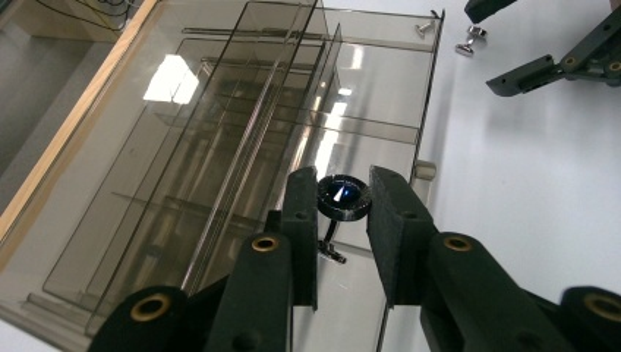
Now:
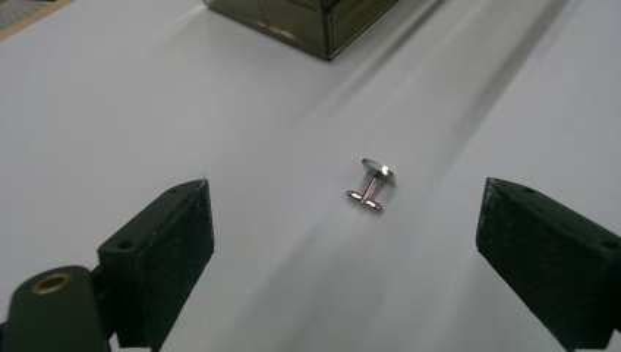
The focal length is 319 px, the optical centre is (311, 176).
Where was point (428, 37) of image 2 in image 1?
[331, 294]
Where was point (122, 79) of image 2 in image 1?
out of view
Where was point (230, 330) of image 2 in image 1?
out of view
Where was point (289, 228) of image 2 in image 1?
out of view
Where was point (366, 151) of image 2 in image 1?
out of view
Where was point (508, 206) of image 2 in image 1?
on the gripper
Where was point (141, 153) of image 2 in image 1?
out of view
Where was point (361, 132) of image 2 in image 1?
out of view
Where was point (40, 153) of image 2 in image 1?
out of view
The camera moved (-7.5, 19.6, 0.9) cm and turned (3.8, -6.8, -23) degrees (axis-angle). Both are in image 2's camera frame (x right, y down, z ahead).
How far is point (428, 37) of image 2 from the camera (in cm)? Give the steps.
Match in image 1: (331, 294)
Lens distortion: small
With the camera's turn undone = (331, 294) rotated by (-3.8, 6.8, 23) degrees = (316, 325)
Disparity in y = 325 - 37 = 288 px
Pixels from centre = 325 - 176 = 149 px
Depth = (focal length * move down - pixels from centre * move ahead) / disparity = (319 * 19.6 - 149 * 0.9) / 288 = (6252.4 - 134.1) / 288 = 6118.3 / 288 = 21.2 cm
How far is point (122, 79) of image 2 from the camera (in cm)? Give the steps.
Match in image 1: out of view, so can't triangulate
Depth ~ 22.6 cm
